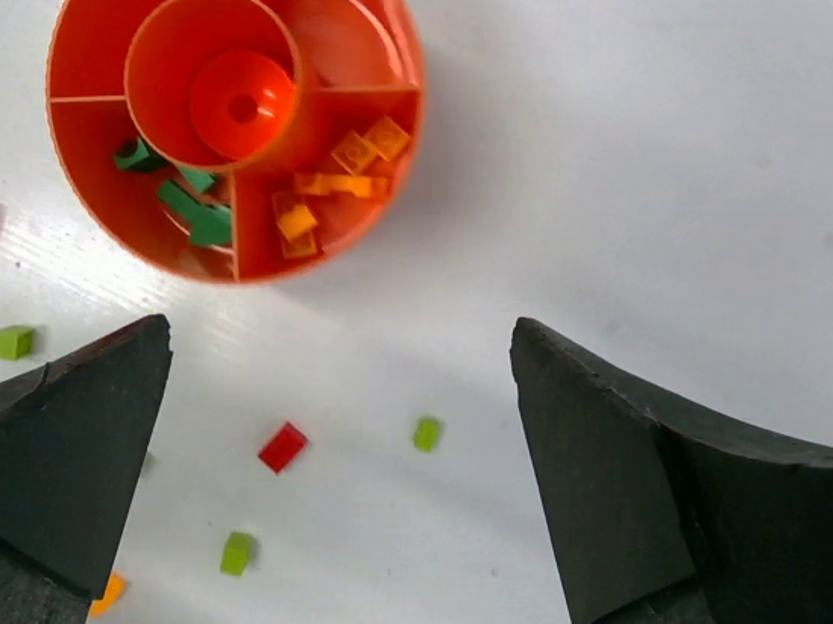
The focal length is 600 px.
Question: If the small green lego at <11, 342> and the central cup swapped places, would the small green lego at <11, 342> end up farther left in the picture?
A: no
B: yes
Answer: A

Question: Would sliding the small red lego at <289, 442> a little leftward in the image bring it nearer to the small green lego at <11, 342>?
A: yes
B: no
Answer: A

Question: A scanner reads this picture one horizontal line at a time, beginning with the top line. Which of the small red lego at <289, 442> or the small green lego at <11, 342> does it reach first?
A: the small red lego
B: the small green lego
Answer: B

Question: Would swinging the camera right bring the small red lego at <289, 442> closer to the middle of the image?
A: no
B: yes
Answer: A

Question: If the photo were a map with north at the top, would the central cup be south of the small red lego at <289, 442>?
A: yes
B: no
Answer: B

